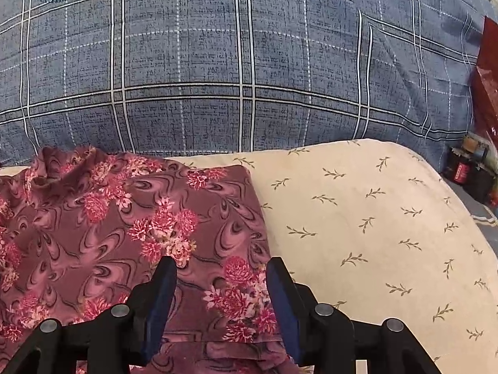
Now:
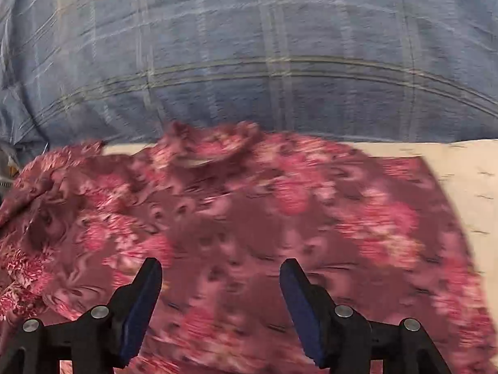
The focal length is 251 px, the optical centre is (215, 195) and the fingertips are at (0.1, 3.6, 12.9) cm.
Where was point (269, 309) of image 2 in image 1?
[69, 292]
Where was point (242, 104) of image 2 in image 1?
[93, 130]
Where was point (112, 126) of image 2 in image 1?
[4, 151]
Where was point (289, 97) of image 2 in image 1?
[129, 121]
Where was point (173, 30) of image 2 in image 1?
[45, 68]
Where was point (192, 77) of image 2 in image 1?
[56, 109]
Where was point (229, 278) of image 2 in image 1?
[50, 270]
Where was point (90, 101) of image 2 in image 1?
out of view
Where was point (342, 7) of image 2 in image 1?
[179, 34]
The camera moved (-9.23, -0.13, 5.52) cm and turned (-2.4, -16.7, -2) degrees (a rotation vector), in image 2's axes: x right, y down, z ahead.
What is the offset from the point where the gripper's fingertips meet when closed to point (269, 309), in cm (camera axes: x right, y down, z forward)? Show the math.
Match in image 1: (69, 292)
Lens distortion: too large to triangulate
Depth by eye ≈ 12.3 cm
Right of the camera ≈ 2.9 cm
Down from the camera ≈ 6.2 cm
Offset = (right, down, depth) − fingertips = (2.9, 6.2, 12.3) − (0.1, 3.6, 12.9) = (2.8, 2.6, -0.6) cm
Would the fingertips close on that exact spot? no
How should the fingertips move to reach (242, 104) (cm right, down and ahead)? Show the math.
Match in image 1: (93, 130)
Lens distortion: too large to triangulate
Depth by eye ≈ 25.6 cm
Right of the camera ≈ 2.9 cm
Down from the camera ≈ -9.7 cm
Offset = (right, down, depth) − fingertips = (2.9, -9.7, 25.6) − (0.1, 3.6, 12.9) = (2.8, -13.3, 12.7) cm
Would the fingertips close on that exact spot? no
